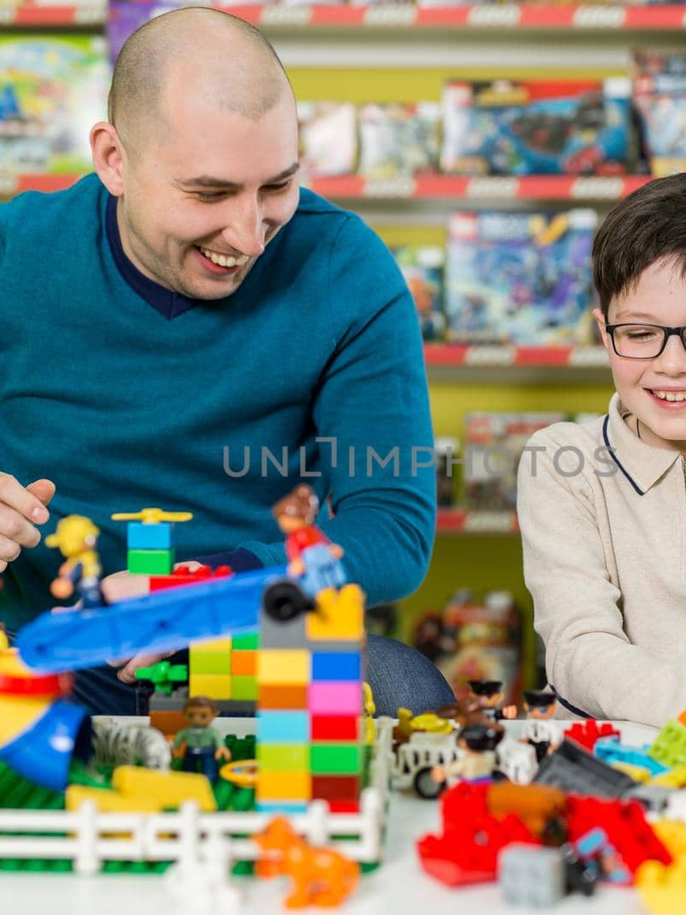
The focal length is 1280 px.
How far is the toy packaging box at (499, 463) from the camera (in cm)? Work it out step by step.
Endpoints: (464, 419), (565, 419)
True size ≈ 22.7 cm
Apparent size = 565 - 464 = 101 px
Distance = focal length × true size / apparent size = 1280 × 22.7 / 101 = 287.7 cm
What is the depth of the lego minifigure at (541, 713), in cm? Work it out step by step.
Endpoints: (530, 689), (539, 763)
True size ≈ 5.9 cm
Apparent size = √((539 - 530)² + (763 - 689)²) = 75 px
Distance = focal length × true size / apparent size = 1280 × 5.9 / 75 = 100.7 cm
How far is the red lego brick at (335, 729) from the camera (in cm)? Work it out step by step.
Endpoints: (310, 727), (359, 727)
True size ≈ 3.2 cm
Apparent size = 359 - 310 = 49 px
Distance = focal length × true size / apparent size = 1280 × 3.2 / 49 = 83.6 cm
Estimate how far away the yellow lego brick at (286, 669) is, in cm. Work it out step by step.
Endpoints: (257, 666), (310, 666)
True size ≈ 3.4 cm
Apparent size = 310 - 257 = 53 px
Distance = focal length × true size / apparent size = 1280 × 3.4 / 53 = 82.1 cm
